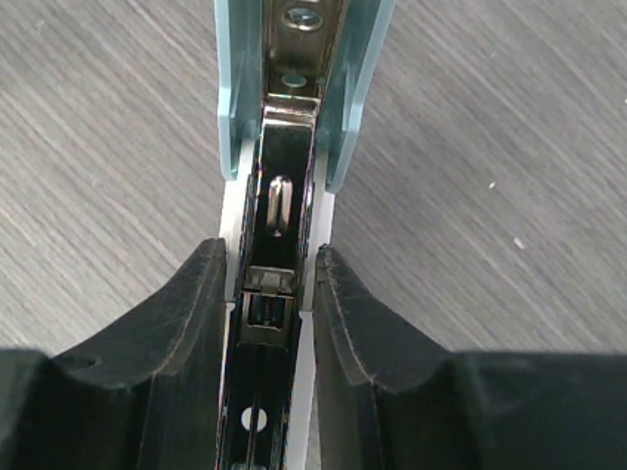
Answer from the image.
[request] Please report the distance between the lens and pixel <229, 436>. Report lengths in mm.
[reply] I'd say 140 mm.
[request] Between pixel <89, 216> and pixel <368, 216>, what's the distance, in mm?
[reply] Somewhere around 94 mm.
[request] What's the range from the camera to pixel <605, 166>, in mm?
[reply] The camera is 203 mm from pixel <605, 166>.
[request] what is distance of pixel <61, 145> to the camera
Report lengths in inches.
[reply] Close to 7.5 in.
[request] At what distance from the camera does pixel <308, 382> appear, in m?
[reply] Maybe 0.146 m.
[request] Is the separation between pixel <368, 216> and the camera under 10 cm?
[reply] No.
